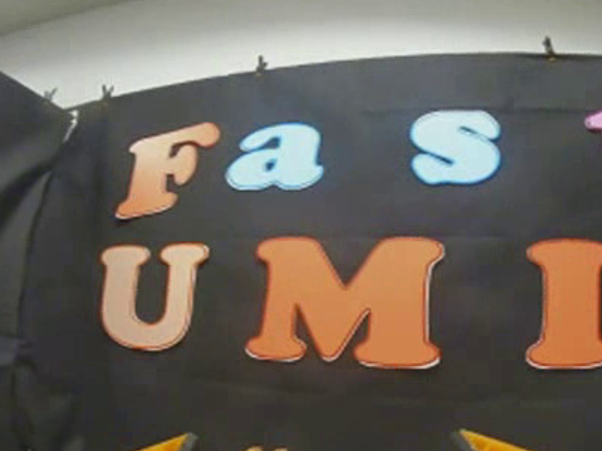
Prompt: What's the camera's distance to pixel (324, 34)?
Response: roughly 195 centimetres

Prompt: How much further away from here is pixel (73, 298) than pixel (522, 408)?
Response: roughly 39 centimetres

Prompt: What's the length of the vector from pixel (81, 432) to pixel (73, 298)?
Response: roughly 40 centimetres

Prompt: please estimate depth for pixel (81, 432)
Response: roughly 104 centimetres

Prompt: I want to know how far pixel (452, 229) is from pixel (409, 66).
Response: roughly 49 centimetres

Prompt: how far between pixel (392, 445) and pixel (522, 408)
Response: roughly 26 centimetres

